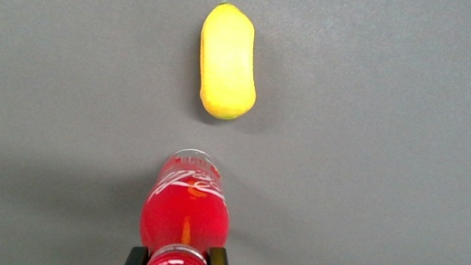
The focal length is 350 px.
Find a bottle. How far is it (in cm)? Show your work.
Position in the image: (184, 223)
Edge pixels: (142, 242), (224, 242)
Size in the image = 224 - 142 = 82 px
Real size: about 4.2 cm
Distance from the camera = focal length * real size / size in the image = 350 * 4.2 / 82 = 17.9 cm
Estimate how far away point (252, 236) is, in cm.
31.5
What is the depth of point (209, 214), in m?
0.181
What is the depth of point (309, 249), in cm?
31.7
